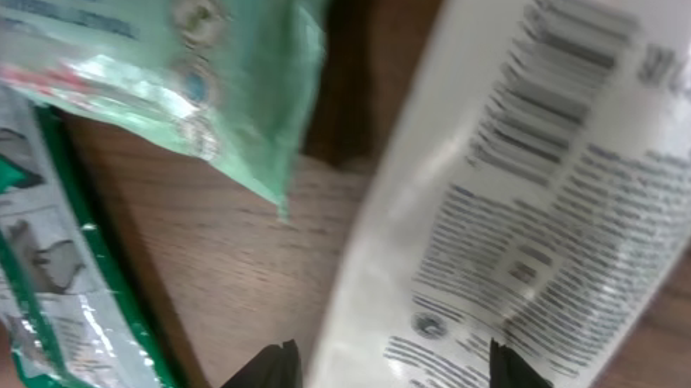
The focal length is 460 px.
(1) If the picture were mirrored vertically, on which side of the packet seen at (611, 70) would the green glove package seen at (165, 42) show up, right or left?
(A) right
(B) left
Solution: B
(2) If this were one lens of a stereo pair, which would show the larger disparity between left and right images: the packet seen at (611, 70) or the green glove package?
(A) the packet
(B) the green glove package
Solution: A
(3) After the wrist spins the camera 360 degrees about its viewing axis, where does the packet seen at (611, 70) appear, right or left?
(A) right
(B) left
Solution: A
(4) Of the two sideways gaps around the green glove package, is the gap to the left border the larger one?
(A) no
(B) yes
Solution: A
